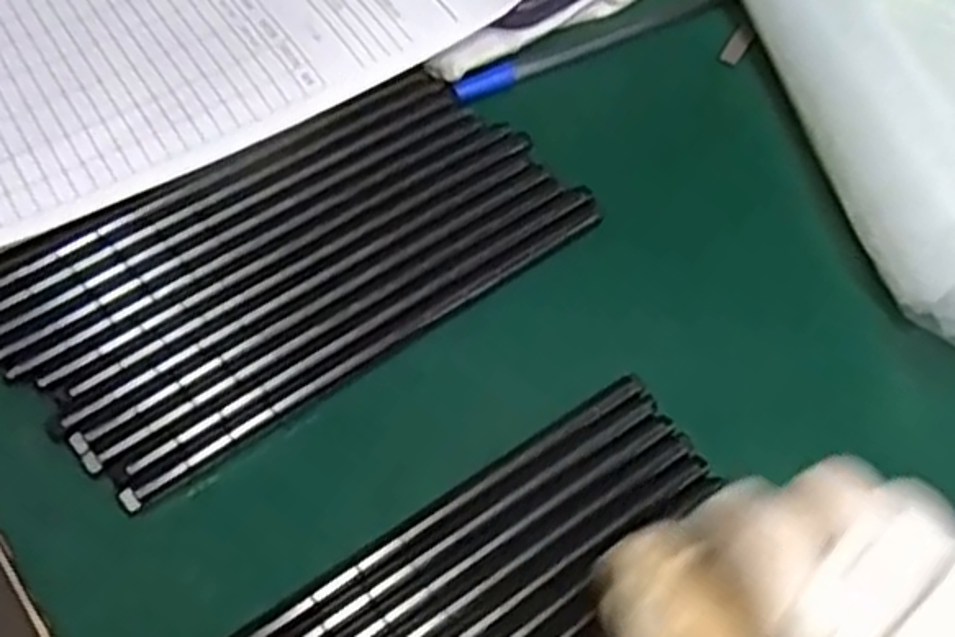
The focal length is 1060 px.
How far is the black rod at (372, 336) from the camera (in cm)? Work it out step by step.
Opposite edges: (114, 487), (588, 191)
Actual span ≈ 17.2 cm
Span in the image = √((588 − 114)² + (487 − 191)²) = 559 px
Distance from the camera = focal length × actual span / span in the image = 1060 × 17.2 / 559 = 32.6 cm
